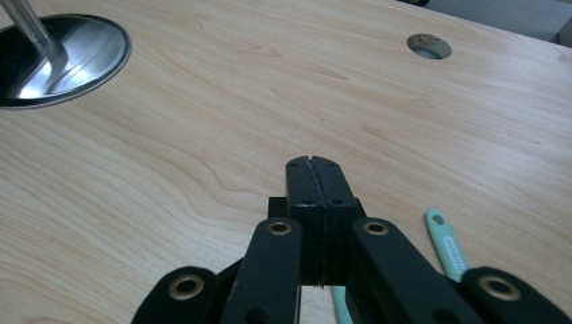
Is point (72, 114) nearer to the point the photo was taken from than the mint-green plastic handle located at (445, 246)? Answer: No.
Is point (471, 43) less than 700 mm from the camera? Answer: Yes.
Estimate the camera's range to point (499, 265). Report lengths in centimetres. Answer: About 18.7 cm.
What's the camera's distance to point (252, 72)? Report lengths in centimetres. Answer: About 28.5 cm.
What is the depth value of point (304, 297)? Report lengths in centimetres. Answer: About 16.9 cm.
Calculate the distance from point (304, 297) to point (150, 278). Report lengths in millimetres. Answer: About 91 mm.
